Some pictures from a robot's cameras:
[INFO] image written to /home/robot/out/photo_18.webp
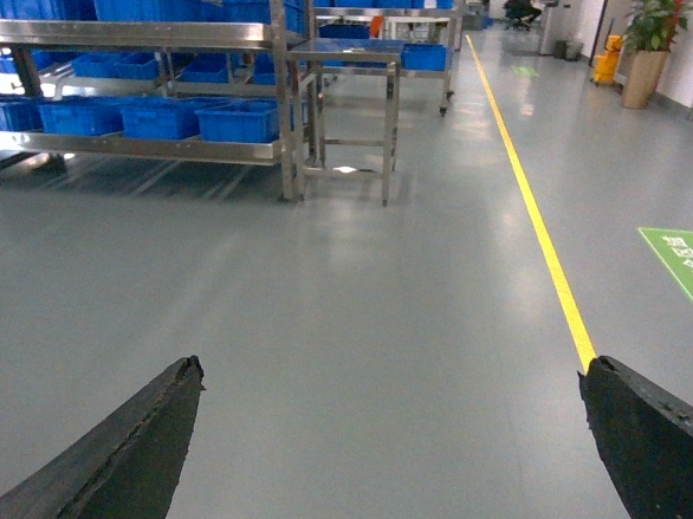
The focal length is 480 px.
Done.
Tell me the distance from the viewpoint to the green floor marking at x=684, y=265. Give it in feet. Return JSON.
{"answer_ft": 6.7}

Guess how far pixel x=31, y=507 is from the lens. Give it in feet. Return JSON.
{"answer_ft": 0.2}

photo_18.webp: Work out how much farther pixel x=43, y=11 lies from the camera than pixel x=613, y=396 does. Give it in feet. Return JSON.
{"answer_ft": 7.1}

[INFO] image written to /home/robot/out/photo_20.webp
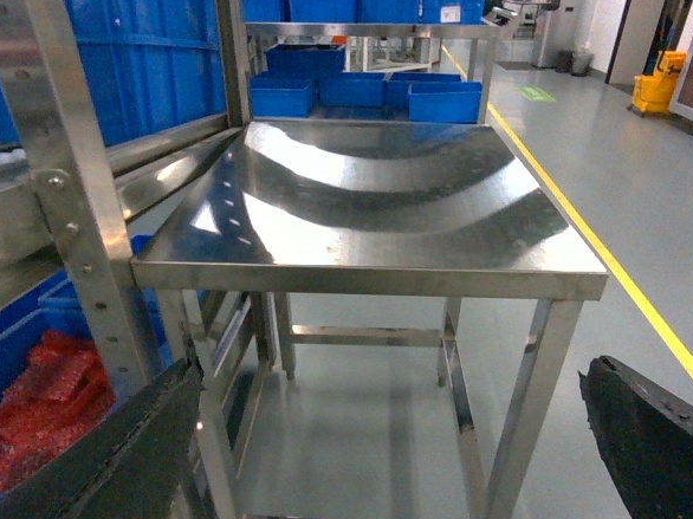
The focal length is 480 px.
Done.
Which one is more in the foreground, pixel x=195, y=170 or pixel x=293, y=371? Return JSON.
{"answer": "pixel x=195, y=170"}

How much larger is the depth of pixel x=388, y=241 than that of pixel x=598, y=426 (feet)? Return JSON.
{"answer_ft": 1.6}

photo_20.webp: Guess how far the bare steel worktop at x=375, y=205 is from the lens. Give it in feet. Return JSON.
{"answer_ft": 2.3}

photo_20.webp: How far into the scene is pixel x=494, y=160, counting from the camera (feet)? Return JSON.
{"answer_ft": 2.8}

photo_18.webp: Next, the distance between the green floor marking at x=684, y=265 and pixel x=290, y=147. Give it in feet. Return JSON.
{"answer_ft": 6.3}

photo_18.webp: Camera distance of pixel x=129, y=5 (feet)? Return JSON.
{"answer_ft": 7.2}

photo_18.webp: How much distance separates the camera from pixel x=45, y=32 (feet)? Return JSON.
{"answer_ft": 7.5}

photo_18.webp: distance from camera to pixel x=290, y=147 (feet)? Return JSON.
{"answer_ft": 8.1}

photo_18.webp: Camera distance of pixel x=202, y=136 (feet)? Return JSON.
{"answer_ft": 7.9}

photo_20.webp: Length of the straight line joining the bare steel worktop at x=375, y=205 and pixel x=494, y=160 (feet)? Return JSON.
{"answer_ft": 1.0}

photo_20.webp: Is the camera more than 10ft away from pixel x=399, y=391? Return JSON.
{"answer": false}

